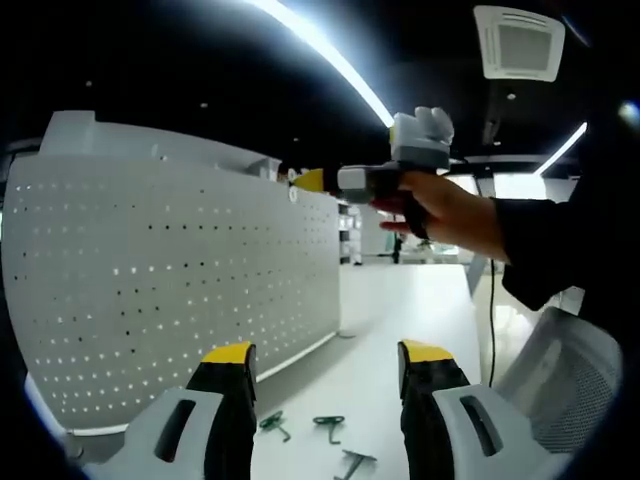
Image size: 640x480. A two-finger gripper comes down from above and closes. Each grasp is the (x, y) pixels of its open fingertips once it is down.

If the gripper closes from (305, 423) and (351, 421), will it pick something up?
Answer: Yes

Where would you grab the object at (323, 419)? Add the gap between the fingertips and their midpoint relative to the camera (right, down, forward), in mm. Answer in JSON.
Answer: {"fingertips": [[297, 421], [360, 421]], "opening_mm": 88, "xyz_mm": [6, 248, 220]}

